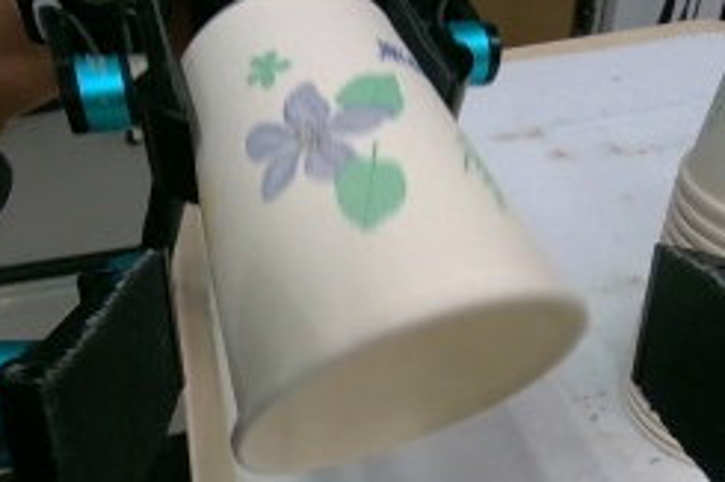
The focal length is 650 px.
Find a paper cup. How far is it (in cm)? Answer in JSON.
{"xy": [398, 311], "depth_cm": 8.6}
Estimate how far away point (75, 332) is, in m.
0.078
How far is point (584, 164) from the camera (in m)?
0.420
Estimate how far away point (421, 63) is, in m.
0.140
